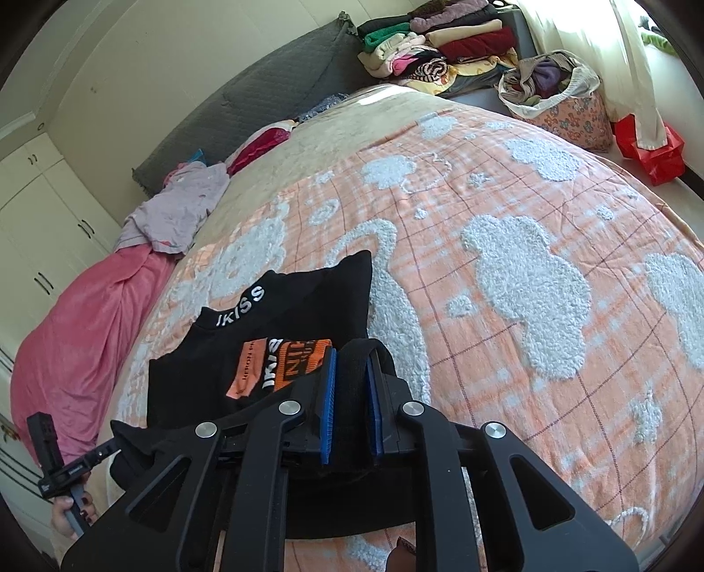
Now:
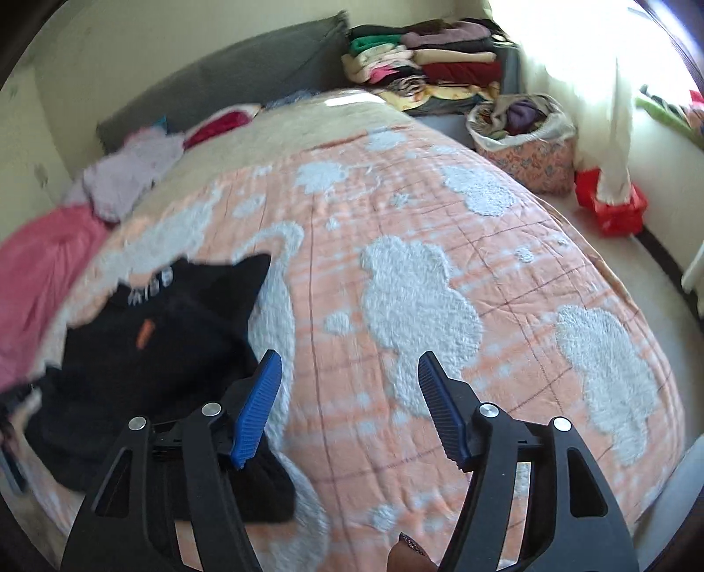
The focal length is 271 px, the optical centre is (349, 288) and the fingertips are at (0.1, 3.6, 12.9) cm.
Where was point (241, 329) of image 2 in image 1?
[360, 331]
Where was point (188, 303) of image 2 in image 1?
[289, 315]
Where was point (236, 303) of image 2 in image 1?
[345, 307]
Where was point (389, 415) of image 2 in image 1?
[529, 383]
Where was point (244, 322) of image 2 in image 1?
[361, 324]
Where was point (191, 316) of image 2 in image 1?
[297, 327]
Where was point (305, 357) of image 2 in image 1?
[437, 344]
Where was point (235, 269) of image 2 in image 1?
[333, 274]
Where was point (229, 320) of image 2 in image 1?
[341, 325]
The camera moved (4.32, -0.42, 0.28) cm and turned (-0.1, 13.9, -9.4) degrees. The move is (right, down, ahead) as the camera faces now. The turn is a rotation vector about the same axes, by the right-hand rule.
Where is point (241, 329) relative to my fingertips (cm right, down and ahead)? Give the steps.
Match in image 1: (360, 331)
Lens distortion: too large to triangulate
Depth by eye: about 21.6 cm
Right of the camera: about -9.2 cm
Down from the camera: about 3.5 cm
Offset = (right, down, depth) - fingertips = (-9.2, 3.5, 21.6) - (0.1, 3.6, 12.9) = (-9.3, -0.1, 8.7) cm
Would the fingertips close on that exact spot? no
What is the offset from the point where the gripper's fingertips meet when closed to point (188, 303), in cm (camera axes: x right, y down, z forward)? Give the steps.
Match in image 1: (289, 315)
Lens distortion: too large to triangulate
Depth by eye: about 26.0 cm
Right of the camera: about -17.8 cm
Down from the camera: about 1.7 cm
Offset = (right, down, depth) - fingertips = (-17.8, 1.7, 26.0) - (0.1, 3.6, 12.9) = (-17.9, -1.9, 13.1) cm
Would the fingertips close on that exact spot? no
